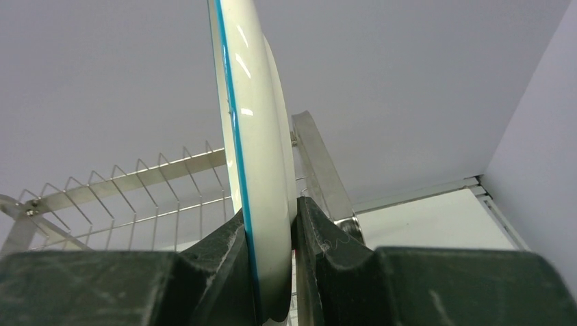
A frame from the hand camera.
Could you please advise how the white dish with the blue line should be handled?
Please grip it gently but securely by its edge, and avoid knocking it against the metal rack.
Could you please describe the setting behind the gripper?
There is a metal wire rack in front of plain, pale grey surfaces.
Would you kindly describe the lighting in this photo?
The lighting is soft and rather dim, with a few bright reflections on the glossy white dish.
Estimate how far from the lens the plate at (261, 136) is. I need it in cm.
8.9 cm
